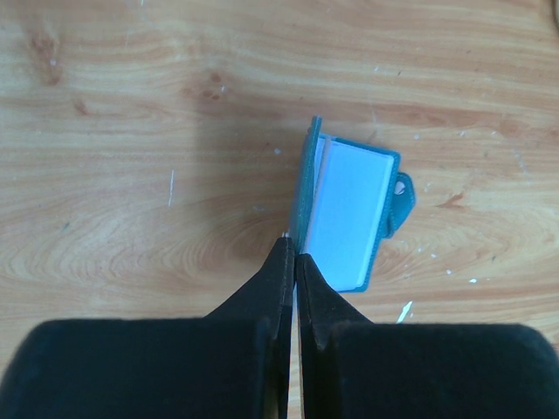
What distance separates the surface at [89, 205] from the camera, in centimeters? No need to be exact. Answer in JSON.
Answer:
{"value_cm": 23}
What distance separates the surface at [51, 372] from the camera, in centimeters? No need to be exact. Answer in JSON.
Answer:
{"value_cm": 3}
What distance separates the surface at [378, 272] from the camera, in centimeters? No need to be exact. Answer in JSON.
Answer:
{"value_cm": 28}
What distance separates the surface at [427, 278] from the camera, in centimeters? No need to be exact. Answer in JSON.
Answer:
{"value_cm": 29}
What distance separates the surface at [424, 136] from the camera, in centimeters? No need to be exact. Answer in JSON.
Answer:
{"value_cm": 27}
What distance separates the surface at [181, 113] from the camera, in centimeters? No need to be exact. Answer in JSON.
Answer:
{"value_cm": 23}
